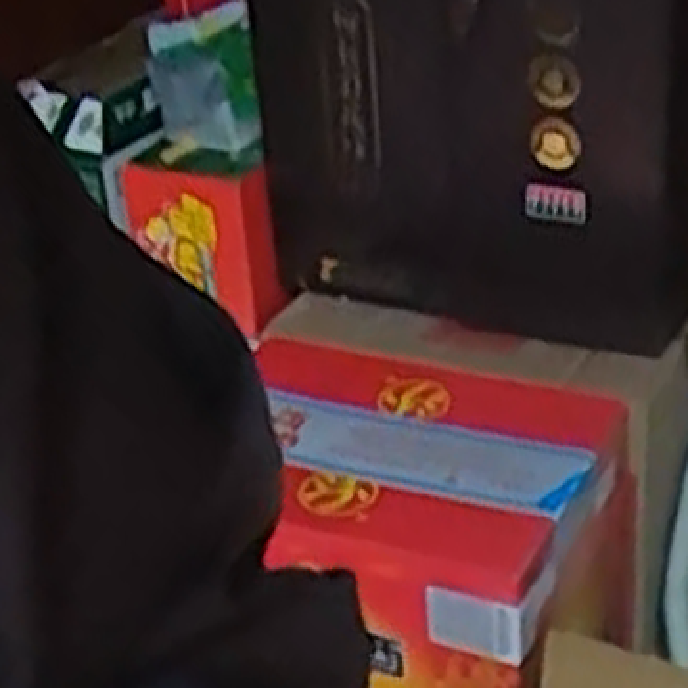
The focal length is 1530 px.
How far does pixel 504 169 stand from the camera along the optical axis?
1187mm

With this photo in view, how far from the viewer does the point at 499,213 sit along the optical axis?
1.20 metres

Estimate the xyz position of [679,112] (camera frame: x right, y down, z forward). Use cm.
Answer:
(25.9, -17.9, 117.0)

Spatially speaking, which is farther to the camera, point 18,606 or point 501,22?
point 501,22

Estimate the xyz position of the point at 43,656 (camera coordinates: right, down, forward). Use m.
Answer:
(-0.053, 0.056, 0.278)

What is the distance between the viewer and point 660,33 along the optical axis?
1057mm

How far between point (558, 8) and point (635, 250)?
197 mm

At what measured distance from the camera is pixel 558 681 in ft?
2.78

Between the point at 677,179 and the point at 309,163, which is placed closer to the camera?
the point at 677,179

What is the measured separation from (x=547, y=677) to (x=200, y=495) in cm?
56.0

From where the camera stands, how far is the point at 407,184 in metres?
1.23

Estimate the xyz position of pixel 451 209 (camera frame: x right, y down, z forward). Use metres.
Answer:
(0.086, -0.107, 1.219)

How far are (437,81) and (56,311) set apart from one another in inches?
36.24

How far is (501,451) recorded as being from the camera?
1100 mm

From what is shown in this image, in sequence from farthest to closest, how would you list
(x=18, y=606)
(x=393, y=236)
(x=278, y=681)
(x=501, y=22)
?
(x=393, y=236)
(x=501, y=22)
(x=278, y=681)
(x=18, y=606)

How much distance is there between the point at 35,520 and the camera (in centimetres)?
28.1

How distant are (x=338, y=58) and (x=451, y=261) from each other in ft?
0.60

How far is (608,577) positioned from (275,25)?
0.51 m

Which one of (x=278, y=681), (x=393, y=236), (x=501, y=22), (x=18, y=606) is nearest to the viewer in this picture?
(x=18, y=606)

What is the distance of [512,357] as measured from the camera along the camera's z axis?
1.24m

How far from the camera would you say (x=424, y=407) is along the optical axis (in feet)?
3.83

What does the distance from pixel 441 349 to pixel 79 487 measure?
37.71 inches

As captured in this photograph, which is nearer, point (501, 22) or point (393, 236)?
point (501, 22)
